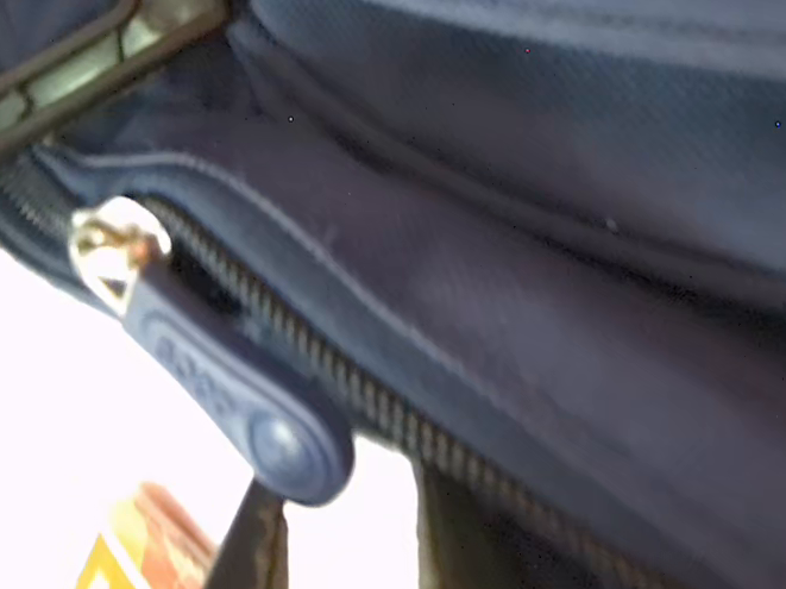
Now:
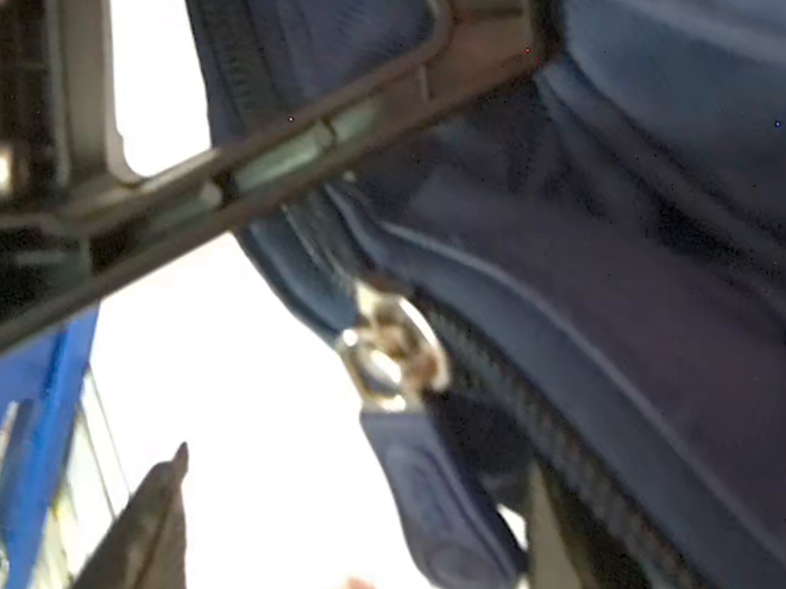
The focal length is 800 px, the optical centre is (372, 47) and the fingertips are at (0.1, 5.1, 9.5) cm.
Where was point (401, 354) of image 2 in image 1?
[123, 242]
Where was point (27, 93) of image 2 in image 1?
out of view
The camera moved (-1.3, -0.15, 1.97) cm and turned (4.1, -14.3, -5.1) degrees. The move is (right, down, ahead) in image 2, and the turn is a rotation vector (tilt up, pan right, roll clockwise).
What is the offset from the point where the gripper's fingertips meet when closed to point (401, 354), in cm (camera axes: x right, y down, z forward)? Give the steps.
In image 1: (123, 242)
Lens distortion: small
With the camera's turn undone = (123, 242) rotated by (-4.1, 14.3, 5.1) degrees = (309, 280)
Parallax in x = 309 - 401 = -92 px
Pixels from centre = 309 - 372 = -63 px
Depth = (focal length * move right - pixels from centre * move ahead) / parallax = (800 * (-1.3) - (-63) * 1.97) / (-92) = (-1040 - (-124.11)) / (-92) = -915.89 / (-92) = 10.0 cm
Right of the camera ≈ 0.4 cm
Down from the camera ≈ 3.6 cm
Offset = (right, down, depth) - fingertips = (0.4, 3.6, 10.0) - (0.1, 5.1, 9.5) = (0.3, -1.5, 0.5) cm
Would closing now pinch that exact spot? maybe
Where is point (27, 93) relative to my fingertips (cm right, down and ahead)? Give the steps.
In image 1: out of view, so can't triangulate
Depth ≈ 10.9 cm
Right of the camera = (x - centre x) * depth / focal length = (27 - 372) * 10.9 / 800 = -4.7 cm
Down from the camera = (y - centre y) * depth / focal length = (93 - 47) * 10.9 / 800 = 0.6 cm
Offset = (right, down, depth) - fingertips = (-4.7, 0.6, 10.9) - (0.1, 5.1, 9.5) = (-4.8, -4.5, 1.4) cm
Would closing now pinch that exact spot? no
